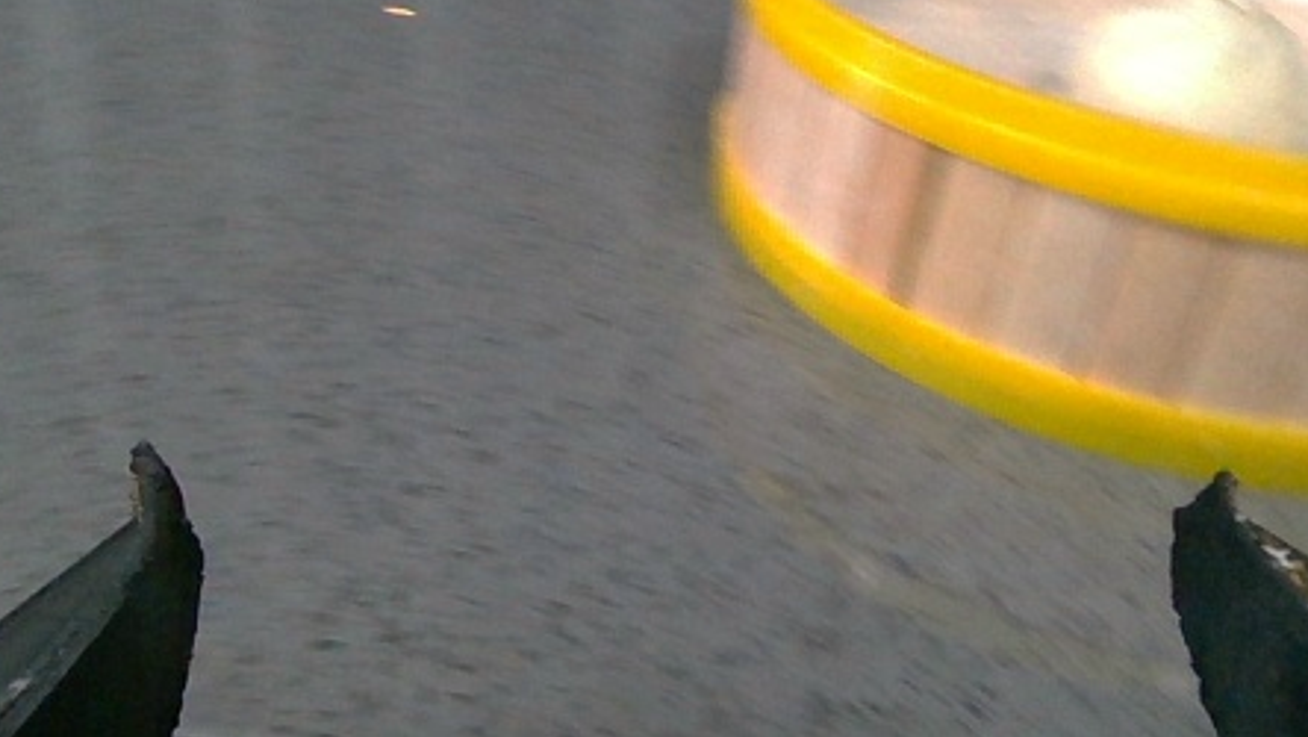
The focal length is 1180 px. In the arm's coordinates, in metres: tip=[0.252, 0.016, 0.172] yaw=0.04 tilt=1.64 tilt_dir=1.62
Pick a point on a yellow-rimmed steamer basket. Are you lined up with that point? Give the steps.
Yellow-rimmed steamer basket: at (1141, 290)
Going straight down, the gripper lands: below the image
Gap right in the image ≈ 0.100 m
Gap up in the image ≈ 0.112 m
Image right, in the arm's axes = (cos(yaw), sin(yaw)) = (cos(0.04), sin(0.04)) = (0.999, 0.040)
Image up, in the arm's axes = (-sin(yaw), cos(yaw)) = (-0.040, 0.999)
Move = gap right * image right + gap up * image up = 0.100 * (0.999, 0.040) + 0.112 * (-0.040, 0.999) = (0.095, 0.116) m
Target = tip + move = (0.252, 0.016) + (0.095, 0.116) = (0.347, 0.132) m
Distance to move = sqrt(0.095^2 + 0.116^2) = 0.150 m
Lined up (within 0.02 m)? 0.150 >= 0.02, so no
